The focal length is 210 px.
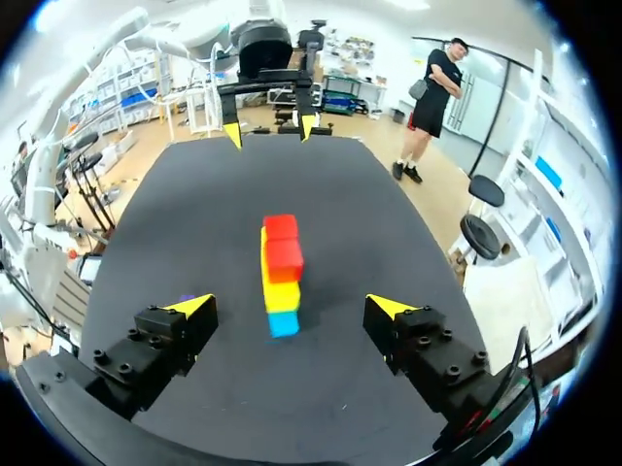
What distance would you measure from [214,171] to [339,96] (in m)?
4.015

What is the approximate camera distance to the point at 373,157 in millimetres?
586

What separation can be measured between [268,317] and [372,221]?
0.869 feet

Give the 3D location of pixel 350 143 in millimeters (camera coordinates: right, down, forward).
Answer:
(179, -279, 638)

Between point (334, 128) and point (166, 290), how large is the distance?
3250 millimetres

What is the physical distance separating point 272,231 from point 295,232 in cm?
2.2

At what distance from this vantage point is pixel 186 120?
116.78 inches

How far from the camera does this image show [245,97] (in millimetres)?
3412

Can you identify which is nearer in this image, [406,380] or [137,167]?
[406,380]

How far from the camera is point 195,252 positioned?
0.990ft

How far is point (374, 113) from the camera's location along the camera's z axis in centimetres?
381.4

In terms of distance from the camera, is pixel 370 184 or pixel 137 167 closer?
pixel 370 184

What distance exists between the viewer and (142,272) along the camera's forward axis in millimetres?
260

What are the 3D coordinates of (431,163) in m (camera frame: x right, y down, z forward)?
(2.058, -0.957, 2.570)

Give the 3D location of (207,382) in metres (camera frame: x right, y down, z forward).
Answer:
(-0.107, 0.187, 0.174)

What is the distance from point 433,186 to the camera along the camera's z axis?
2.084m

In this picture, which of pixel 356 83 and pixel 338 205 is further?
pixel 356 83

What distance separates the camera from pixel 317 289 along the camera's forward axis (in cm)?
28.0

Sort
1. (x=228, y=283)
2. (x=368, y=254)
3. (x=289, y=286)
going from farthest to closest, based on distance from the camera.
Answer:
(x=368, y=254), (x=228, y=283), (x=289, y=286)

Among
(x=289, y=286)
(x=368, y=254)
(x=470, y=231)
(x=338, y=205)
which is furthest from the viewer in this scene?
(x=470, y=231)

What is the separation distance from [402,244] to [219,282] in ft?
1.067

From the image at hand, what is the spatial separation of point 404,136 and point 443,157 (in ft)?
2.799

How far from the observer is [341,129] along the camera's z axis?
9.676ft
